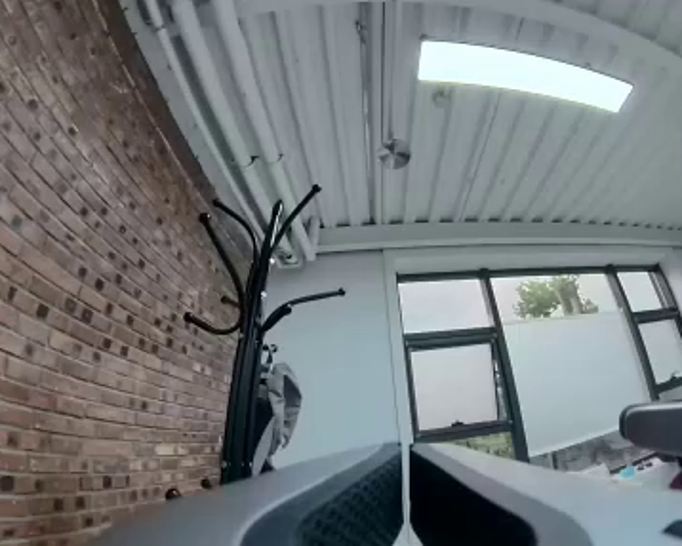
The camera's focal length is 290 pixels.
distance from camera to the grey garment at column 282, row 408, in metres? Number only.
=> 0.57
Estimate how far from the lens the stand at column 248, row 379 is. I need it in metres. Number only.
=> 0.54
Estimate the real-world distance between the spot at pixel column 387, row 160 and the stand at column 248, row 379. I need it in metres. Number only.
=> 1.38
From the camera's point of view, is the spot at pixel column 553, row 219 more than 5 metres away? Yes or no?
=> no
I'd like the distance from the camera to the spot at pixel column 195, row 421. I need it in metres. Number only.
=> 1.31
How much depth separates the spot at pixel column 507, row 50 from the spot at pixel column 399, row 333, in metres? Number only.
=> 1.22
Which has the larger depth value, the spot at pixel column 387, row 160 or the spot at pixel column 538, row 299?
=> spot at pixel column 538, row 299
